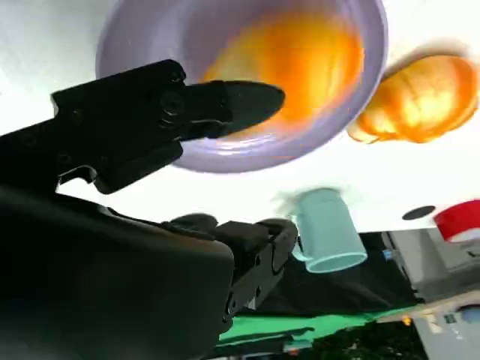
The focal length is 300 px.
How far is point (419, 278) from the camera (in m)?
1.652
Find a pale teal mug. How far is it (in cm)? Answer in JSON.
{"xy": [332, 247], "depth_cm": 36.0}
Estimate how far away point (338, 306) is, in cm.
85.1
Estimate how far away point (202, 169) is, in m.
0.277
